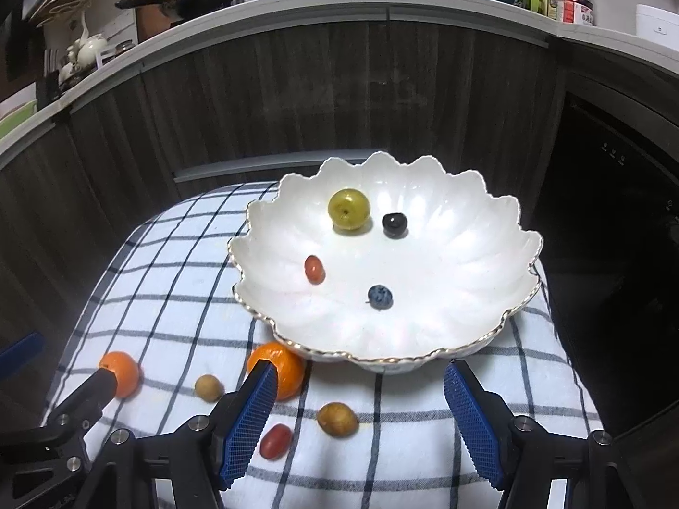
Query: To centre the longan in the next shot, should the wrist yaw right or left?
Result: left
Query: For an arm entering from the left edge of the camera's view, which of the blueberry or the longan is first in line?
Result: the longan
